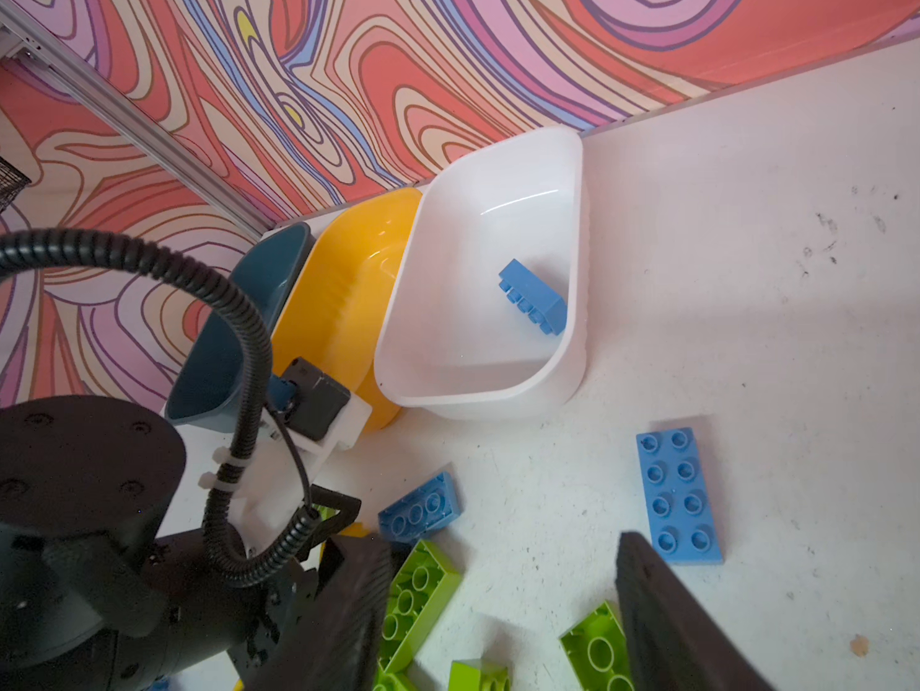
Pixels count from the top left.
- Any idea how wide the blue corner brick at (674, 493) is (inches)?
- Approximately 1.3 inches.
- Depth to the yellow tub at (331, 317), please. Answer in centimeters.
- Approximately 48.7 centimeters.
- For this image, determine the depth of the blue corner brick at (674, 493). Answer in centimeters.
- Approximately 22.8 centimeters.
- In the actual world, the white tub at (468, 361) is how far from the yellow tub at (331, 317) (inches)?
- Approximately 8.3 inches.
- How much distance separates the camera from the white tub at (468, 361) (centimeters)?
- Approximately 36.5 centimeters.
